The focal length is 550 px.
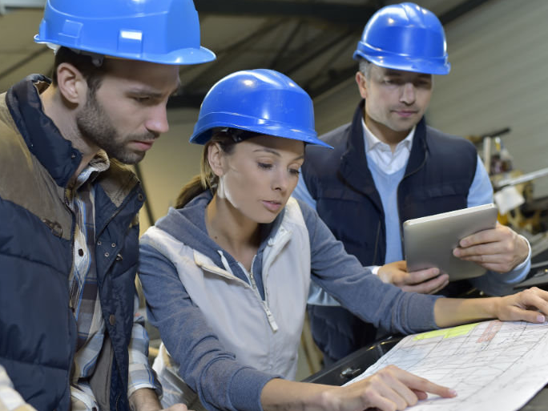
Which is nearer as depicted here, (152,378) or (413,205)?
(152,378)

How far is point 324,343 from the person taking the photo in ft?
7.11

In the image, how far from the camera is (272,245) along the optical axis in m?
1.56

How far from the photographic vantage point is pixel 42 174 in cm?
114

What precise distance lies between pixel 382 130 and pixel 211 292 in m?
1.10

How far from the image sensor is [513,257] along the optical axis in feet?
5.32

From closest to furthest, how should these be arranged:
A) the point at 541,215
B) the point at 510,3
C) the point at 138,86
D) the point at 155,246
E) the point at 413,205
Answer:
the point at 138,86, the point at 155,246, the point at 413,205, the point at 541,215, the point at 510,3

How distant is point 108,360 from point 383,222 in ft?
3.66

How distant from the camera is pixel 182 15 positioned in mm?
1193

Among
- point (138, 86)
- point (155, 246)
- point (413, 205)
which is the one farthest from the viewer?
point (413, 205)

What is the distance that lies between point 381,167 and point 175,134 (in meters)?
6.57

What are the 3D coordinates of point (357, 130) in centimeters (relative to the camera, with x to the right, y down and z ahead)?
(33, -29, 216)

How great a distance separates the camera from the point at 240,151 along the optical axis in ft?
4.94

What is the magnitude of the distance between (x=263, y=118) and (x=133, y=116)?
0.37 m

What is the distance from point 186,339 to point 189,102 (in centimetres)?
751

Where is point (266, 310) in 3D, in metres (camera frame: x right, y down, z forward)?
(-0.02, 0.28, 1.49)

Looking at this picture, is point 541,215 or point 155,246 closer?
point 155,246

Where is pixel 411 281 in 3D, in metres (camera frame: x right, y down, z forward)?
(0.41, 0.23, 1.64)

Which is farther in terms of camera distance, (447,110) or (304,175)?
(447,110)

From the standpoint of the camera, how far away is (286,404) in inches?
41.9

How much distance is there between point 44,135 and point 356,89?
326 inches

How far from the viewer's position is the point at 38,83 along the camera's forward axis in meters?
1.31

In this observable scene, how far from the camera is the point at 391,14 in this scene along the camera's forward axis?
216cm
